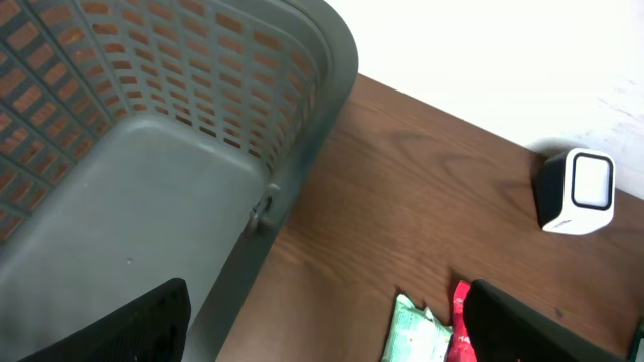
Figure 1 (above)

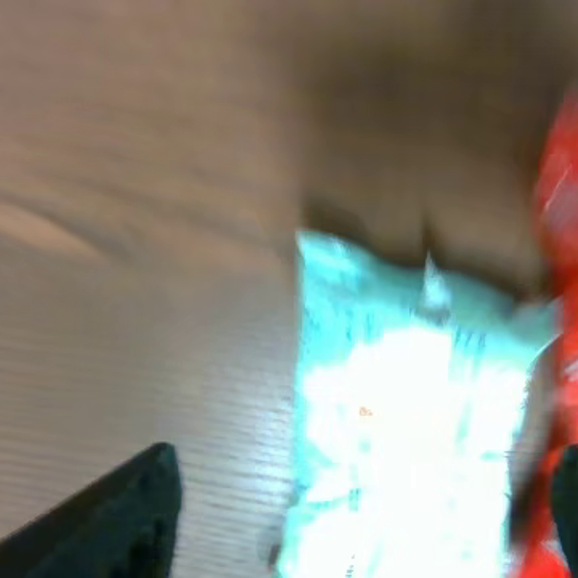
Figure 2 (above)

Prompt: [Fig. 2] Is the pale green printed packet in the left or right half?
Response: Right.

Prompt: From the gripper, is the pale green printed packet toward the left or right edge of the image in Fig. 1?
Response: Right.

